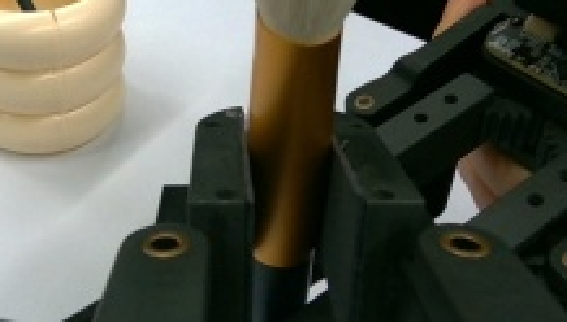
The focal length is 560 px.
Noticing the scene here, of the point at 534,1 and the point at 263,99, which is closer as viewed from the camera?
the point at 263,99

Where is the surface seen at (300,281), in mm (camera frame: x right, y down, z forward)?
(3, 21, 103)

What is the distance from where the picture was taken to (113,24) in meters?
0.297

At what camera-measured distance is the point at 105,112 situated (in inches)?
13.25

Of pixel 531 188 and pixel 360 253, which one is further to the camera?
pixel 531 188

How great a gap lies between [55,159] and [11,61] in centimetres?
7.8

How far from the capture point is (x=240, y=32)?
460 millimetres

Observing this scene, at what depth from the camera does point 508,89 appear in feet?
0.494

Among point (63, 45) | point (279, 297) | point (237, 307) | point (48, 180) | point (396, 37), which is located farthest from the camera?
point (396, 37)

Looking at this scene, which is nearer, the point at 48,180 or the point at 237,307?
the point at 237,307

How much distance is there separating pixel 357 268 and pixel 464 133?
8.6 centimetres

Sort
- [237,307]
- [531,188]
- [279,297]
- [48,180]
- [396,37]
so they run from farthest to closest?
[396,37]
[48,180]
[531,188]
[279,297]
[237,307]

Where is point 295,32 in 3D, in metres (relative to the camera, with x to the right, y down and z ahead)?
(0.002, -0.019, 0.081)

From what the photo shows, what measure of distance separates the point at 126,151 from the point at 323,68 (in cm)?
28.5

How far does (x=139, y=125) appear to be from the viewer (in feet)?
1.199

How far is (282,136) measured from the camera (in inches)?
3.43

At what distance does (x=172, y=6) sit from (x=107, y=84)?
0.561 feet

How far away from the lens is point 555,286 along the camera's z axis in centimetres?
11.5

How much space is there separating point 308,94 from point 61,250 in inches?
9.74

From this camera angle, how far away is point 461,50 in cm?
15.8

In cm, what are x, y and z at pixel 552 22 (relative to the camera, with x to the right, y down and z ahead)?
(6.7, -3.5, 14.5)

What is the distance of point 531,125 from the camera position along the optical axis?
0.484 ft
